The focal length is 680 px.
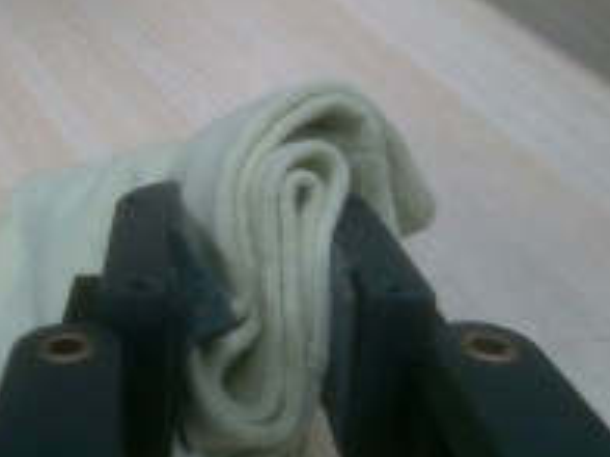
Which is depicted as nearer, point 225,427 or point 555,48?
point 225,427

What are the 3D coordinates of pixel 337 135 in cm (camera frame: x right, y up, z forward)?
(0.4, 1.3, 9.8)

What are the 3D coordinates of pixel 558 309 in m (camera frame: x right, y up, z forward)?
(0.050, -0.016, 0.149)

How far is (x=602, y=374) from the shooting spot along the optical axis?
0.144 meters

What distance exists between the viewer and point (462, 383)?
0.066 meters

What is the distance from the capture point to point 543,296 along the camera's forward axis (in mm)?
150

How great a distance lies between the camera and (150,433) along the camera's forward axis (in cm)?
7.2

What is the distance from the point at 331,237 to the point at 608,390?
0.081 metres

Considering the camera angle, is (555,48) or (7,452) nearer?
(7,452)

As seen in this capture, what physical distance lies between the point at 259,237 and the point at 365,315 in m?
0.018

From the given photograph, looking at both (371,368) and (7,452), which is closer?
(7,452)

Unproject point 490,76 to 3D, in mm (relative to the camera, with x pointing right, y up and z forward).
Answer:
(43, 37, 172)

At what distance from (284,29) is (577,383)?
110 mm

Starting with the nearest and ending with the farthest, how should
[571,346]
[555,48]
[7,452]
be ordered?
[7,452]
[571,346]
[555,48]

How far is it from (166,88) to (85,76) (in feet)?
0.087

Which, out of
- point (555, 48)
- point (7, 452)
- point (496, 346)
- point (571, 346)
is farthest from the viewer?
point (555, 48)

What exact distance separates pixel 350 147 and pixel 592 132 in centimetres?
8.6

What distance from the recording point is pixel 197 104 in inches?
7.04

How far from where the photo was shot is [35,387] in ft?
0.192

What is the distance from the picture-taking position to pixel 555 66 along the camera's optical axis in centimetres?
17.1

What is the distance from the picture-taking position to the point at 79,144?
0.178 metres

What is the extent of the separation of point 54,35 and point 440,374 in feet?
0.560

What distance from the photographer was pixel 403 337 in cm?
7.6
